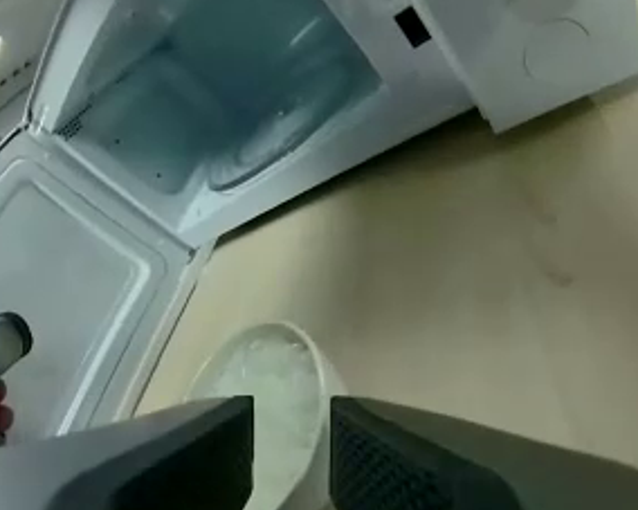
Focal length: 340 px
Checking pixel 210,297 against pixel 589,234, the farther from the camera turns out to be pixel 210,297.
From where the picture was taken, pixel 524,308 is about 136 mm away.
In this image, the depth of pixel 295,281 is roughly 258 mm.
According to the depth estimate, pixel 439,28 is 150 mm from the camera.
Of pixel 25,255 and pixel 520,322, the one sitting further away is pixel 25,255.
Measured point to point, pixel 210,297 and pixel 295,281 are 128 mm apart.
